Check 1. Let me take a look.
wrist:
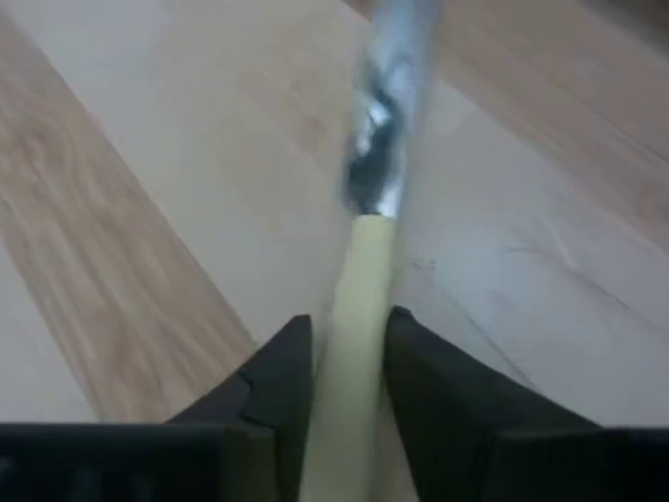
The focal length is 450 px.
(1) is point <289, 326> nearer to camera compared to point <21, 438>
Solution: No.
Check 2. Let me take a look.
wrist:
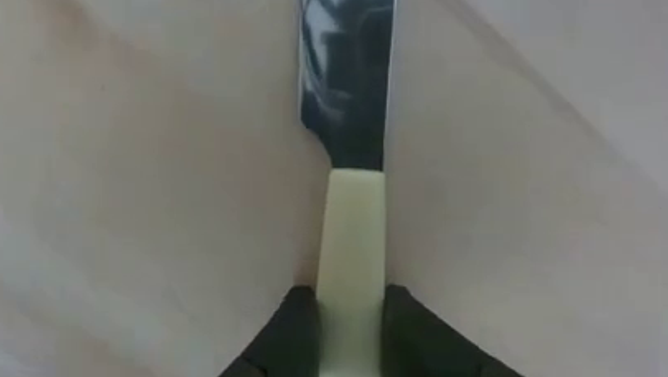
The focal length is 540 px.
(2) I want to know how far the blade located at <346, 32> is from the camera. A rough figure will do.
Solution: 3 inches.
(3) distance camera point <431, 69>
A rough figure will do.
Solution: 3 inches.
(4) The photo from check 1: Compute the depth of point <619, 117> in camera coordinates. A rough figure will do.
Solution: 3 inches.
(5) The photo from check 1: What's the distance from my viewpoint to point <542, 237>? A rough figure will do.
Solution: 3 inches.
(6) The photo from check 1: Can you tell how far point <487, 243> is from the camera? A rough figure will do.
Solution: 3 inches.
